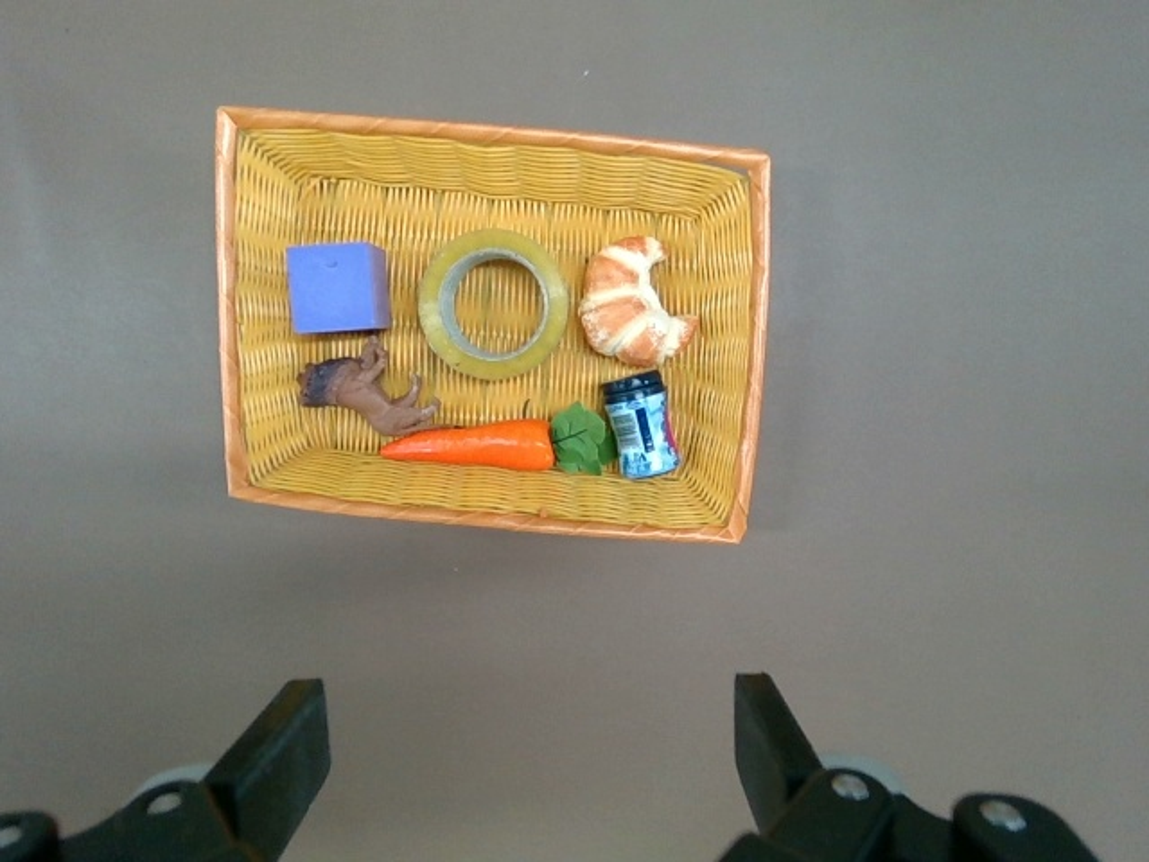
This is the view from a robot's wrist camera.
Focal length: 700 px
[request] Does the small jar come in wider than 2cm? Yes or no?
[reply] yes
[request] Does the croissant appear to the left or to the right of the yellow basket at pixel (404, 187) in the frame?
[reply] right
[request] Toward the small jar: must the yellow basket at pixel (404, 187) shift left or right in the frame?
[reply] right
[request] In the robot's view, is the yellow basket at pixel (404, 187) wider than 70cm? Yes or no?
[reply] no
